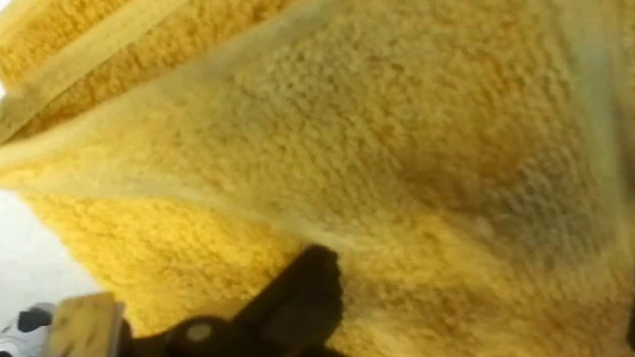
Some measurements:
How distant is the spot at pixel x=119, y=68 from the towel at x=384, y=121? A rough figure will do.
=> 0.06 metres
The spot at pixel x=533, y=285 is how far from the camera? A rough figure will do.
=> 0.13 metres
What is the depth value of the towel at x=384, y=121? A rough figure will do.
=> 0.13 metres
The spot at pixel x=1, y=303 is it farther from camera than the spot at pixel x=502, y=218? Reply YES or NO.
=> YES
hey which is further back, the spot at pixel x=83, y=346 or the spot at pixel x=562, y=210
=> the spot at pixel x=562, y=210
